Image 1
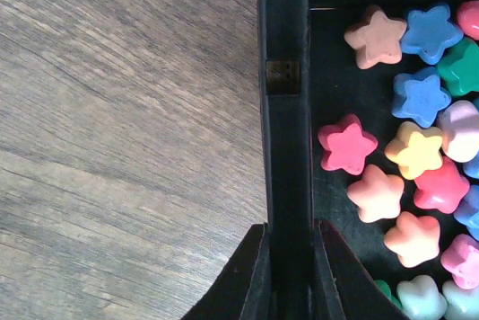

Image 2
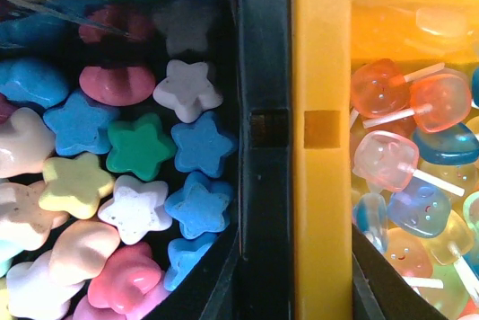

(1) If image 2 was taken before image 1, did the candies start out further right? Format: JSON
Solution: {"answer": "no"}
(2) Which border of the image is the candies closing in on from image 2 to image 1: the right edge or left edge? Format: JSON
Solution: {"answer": "right edge"}
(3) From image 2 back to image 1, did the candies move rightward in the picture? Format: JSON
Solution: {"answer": "yes"}
